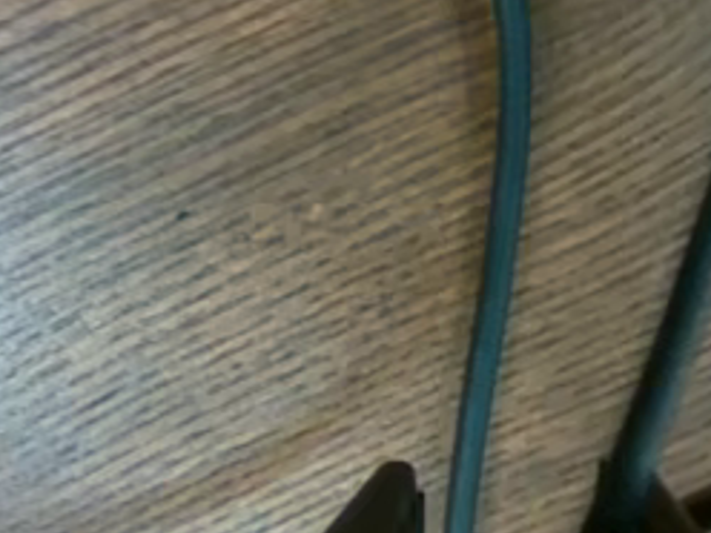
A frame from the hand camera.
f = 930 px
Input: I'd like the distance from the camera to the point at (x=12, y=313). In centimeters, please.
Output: approx. 12.2 cm
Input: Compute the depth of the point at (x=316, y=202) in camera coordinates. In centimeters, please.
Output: approx. 11.6 cm
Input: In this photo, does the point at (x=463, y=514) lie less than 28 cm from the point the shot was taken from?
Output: yes
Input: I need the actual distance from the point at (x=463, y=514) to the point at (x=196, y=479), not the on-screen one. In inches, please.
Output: approx. 1.4 in
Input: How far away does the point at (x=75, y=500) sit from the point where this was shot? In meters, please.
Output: approx. 0.129 m
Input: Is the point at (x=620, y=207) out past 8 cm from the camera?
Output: yes
